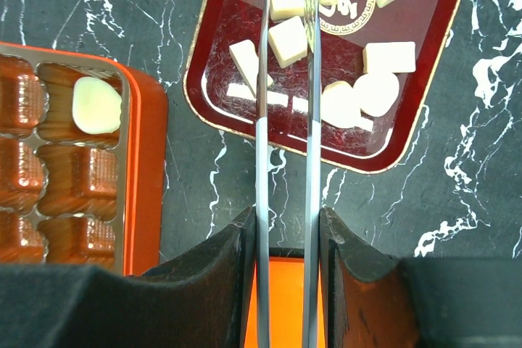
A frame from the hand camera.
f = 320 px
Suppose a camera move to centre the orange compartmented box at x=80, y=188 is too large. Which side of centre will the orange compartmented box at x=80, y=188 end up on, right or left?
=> Right
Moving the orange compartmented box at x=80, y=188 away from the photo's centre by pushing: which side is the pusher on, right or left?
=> Right
